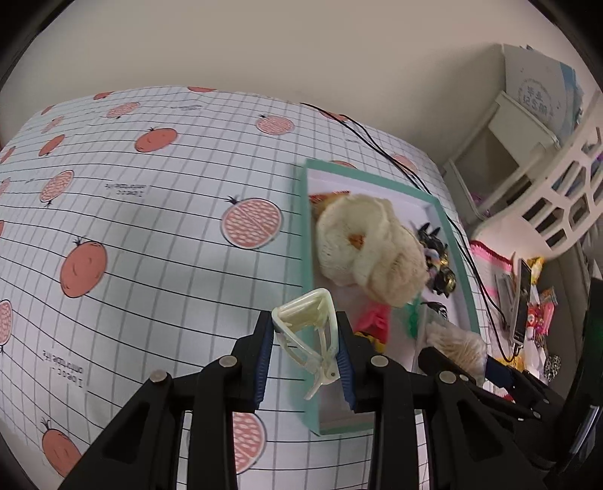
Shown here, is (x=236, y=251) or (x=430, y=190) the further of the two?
(x=430, y=190)

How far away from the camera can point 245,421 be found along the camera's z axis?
0.151 m

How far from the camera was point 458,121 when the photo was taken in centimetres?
41.6

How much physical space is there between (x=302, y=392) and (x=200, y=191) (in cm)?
23.6

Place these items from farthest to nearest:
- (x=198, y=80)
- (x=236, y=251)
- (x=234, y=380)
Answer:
(x=198, y=80)
(x=236, y=251)
(x=234, y=380)

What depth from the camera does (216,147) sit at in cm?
28.5

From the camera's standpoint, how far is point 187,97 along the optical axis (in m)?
0.334

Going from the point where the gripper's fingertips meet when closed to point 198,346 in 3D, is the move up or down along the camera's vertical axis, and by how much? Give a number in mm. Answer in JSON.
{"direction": "down", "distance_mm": 39}

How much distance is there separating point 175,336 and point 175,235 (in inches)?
3.98

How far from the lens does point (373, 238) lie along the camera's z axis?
0.590 ft

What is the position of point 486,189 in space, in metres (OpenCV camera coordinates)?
(0.626, -0.234, 0.563)

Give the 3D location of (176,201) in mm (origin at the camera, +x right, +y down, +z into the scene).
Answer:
(-139, -65, 229)

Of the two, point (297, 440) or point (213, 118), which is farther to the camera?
point (213, 118)

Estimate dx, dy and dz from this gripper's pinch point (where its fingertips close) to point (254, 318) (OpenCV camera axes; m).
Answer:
(-0.040, 0.017, 0.066)

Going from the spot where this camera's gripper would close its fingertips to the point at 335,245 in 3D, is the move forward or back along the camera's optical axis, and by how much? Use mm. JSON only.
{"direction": "forward", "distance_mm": 76}

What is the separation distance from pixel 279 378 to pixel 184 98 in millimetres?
493

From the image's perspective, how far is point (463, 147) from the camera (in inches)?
18.13

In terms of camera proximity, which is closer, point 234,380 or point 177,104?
point 234,380

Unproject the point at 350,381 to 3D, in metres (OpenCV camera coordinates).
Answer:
(0.018, 0.044, 0.074)

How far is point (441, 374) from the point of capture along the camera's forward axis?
2.58 inches

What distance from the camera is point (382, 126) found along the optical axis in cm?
48.0

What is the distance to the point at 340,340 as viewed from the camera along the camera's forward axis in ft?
0.332

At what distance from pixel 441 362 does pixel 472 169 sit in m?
0.670

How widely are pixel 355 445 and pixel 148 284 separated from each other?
0.801 ft

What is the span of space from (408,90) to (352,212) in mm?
433

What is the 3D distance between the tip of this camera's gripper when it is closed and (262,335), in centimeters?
3.9

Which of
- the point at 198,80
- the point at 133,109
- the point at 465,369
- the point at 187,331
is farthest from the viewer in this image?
the point at 198,80
